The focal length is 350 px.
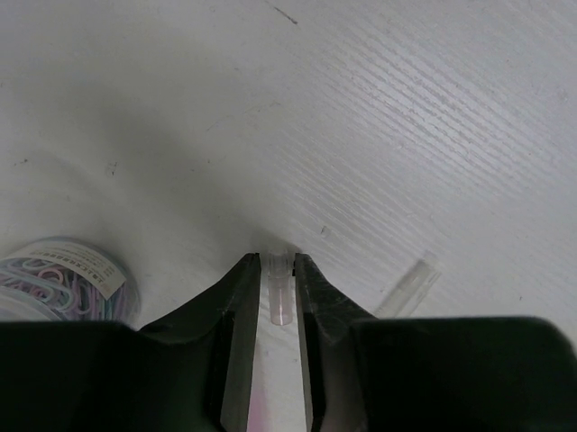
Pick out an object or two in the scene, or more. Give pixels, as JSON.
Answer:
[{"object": "small clear pen cap", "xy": [278, 292]}]

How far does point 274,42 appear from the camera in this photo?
4.90 inches

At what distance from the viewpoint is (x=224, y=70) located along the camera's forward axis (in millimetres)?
127

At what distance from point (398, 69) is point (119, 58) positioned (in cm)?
10.1

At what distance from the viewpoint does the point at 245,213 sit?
5.64 inches

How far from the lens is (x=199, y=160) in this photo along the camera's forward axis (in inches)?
5.38

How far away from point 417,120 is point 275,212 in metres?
0.07

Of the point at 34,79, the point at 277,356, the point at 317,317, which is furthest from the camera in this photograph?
the point at 277,356

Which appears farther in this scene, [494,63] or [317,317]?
[494,63]

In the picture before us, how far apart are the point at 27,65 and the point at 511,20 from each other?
173 mm

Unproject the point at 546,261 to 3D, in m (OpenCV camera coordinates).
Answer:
(0.111, 0.018, 0.152)

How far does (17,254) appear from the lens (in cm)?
13.2

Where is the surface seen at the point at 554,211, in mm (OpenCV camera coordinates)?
(109, -4, 145)

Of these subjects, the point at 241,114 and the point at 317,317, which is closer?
the point at 317,317

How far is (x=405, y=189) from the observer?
0.463 ft

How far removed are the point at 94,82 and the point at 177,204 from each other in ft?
0.17

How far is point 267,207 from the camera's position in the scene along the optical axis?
14.3 centimetres

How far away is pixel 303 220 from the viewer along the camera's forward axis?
0.474ft
